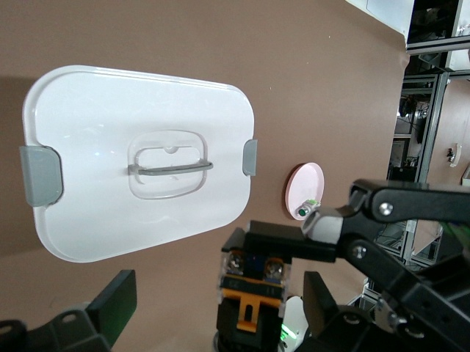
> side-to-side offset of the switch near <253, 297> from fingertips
Just about 1.9 centimeters right.
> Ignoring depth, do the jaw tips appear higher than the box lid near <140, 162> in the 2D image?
No.
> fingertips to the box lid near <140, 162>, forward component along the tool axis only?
Roughly 21.5 centimeters.
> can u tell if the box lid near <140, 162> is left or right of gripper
Left, I think.
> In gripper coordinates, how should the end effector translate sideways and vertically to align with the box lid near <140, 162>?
Shift 11.7 centimeters left and 6.6 centimeters up.
